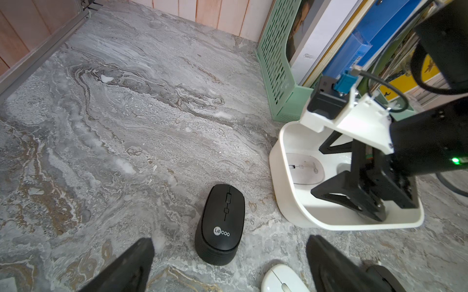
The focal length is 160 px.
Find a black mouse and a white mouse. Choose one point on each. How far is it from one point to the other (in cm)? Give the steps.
Black mouse: pixel (218, 233), depth ≈ 19.6 cm
White mouse: pixel (281, 280), depth ≈ 20.2 cm
Gap in the image plane ≈ 9.7 cm
Depth gap = 20.2 - 19.6 = 0.6 cm
Distance = sqrt(gap in the image plane^2 + depth gap^2) = sqrt(9.7^2 + 0.6^2) = 9.7 cm
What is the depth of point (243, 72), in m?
0.421
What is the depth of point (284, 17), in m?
0.355
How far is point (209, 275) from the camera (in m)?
0.200
